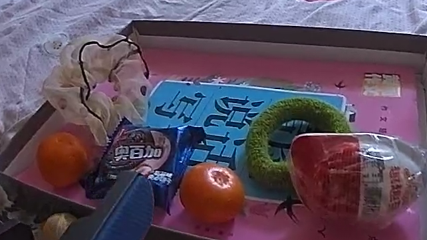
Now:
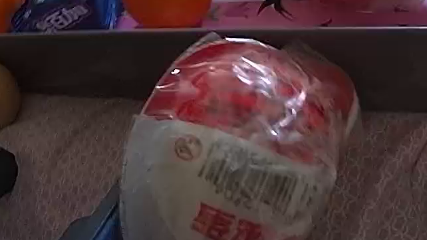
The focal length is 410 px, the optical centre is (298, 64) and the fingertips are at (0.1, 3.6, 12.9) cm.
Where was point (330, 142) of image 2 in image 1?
out of view
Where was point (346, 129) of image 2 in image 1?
out of view
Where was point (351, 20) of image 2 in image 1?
[338, 231]
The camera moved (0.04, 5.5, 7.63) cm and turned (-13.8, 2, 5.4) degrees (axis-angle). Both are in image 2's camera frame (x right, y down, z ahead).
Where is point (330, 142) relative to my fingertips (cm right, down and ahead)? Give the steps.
Match in image 1: out of view, so can't triangulate
Depth by eye ≈ 9.9 cm
Right of the camera = (x - centre x) · depth / focal length = (330 - 298) · 9.9 / 410 = 0.8 cm
Down from the camera = (y - centre y) · depth / focal length = (142 - 64) · 9.9 / 410 = 1.9 cm
From the fingertips = (right, down, depth) - fingertips = (0.8, 1.9, 9.9) - (0.1, 3.6, 12.9) = (0.7, -1.7, -3.0) cm
Between the fingers? no
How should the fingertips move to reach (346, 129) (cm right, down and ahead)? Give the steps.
Match in image 1: out of view, so can't triangulate
Depth by eye ≈ 11.1 cm
Right of the camera = (x - centre x) · depth / focal length = (346 - 298) · 11.1 / 410 = 1.3 cm
Down from the camera = (y - centre y) · depth / focal length = (129 - 64) · 11.1 / 410 = 1.8 cm
From the fingertips = (right, down, depth) - fingertips = (1.3, 1.8, 11.1) - (0.1, 3.6, 12.9) = (1.2, -1.8, -1.8) cm
Between the fingers? no
